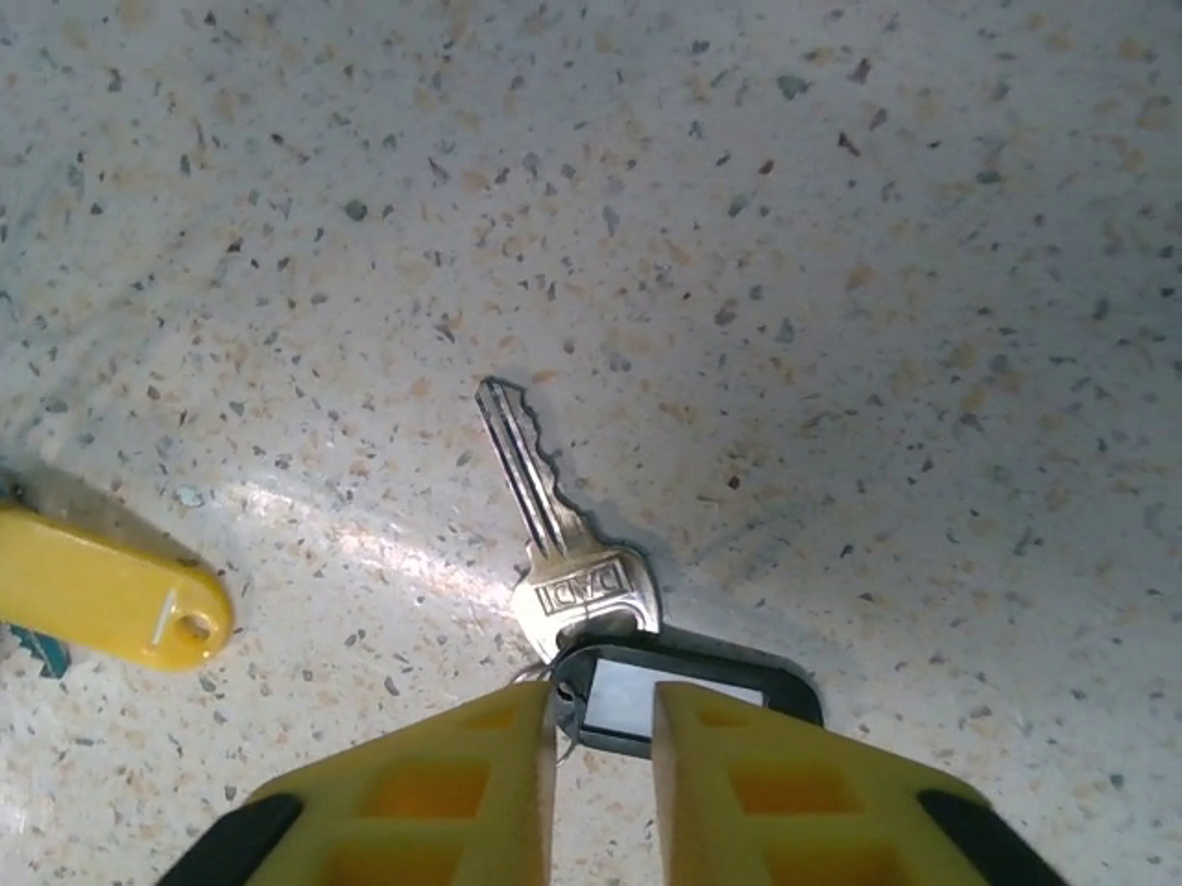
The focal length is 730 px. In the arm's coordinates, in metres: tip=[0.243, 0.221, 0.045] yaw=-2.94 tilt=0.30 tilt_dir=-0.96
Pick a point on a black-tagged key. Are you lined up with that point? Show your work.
Black-tagged key: at (564, 554)
Spot straight below the gripper: (627, 611)
Error right in the picture ≈ -0.011 m
Error up in the picture ≈ 0.010 m
Picture right, in the arm's axes = (cos(yaw), sin(yaw)) = (cos(-2.94), sin(-2.94)) = (-0.980, -0.200)
Picture up, in the arm's axes = (-sin(yaw), cos(yaw)) = (0.200, -0.980)
Move = error right × picture right + error up × picture up = -0.011 × (-0.980, -0.200) + 0.010 × (0.200, -0.980) = (0.013, -0.008) m
New position = tip + move = (0.243, 0.221) + (0.013, -0.008) = (0.256, 0.213) m
Distance to move = √(0.013² + (-0.008)²) = 0.015 m
Lined up (within 0.02 m)? 0.015 < 0.02, so yes
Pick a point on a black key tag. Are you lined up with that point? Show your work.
Black key tag: at (623, 698)
Spot straight below the gripper: (627, 611)
Error right in the picture ≈ -0.001 m
Error up in the picture ≈ -0.017 m
Picture right, in the arm's axes = (cos(yaw), sin(yaw)) = (cos(-2.94), sin(-2.94)) = (-0.980, -0.200)
Picture up, in the arm's axes = (-sin(yaw), cos(yaw)) = (0.200, -0.980)
Move = error right × picture right + error up × picture up = -0.001 × (-0.980, -0.200) + (-0.017) × (0.200, -0.980) = (-0.002, 0.017) m
New position = tip + move = (0.243, 0.221) + (-0.002, 0.017) = (0.241, 0.238) m
Distance to move = √((-0.002)² + 0.017²) = 0.017 m
Lined up (within 0.02 m)? 0.017 < 0.02, so yes
